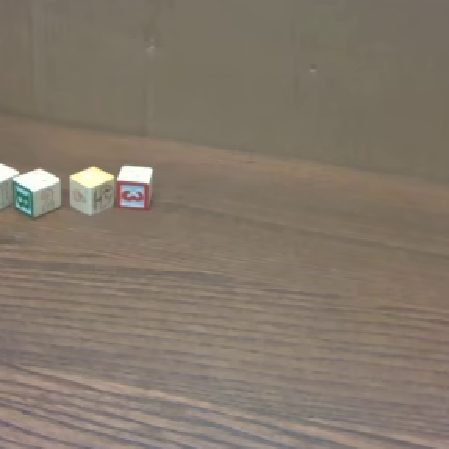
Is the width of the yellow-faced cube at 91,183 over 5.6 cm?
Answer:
No.
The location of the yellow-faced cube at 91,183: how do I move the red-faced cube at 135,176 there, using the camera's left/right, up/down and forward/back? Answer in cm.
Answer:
3.6 cm left, 0.7 cm down, 2.0 cm back.
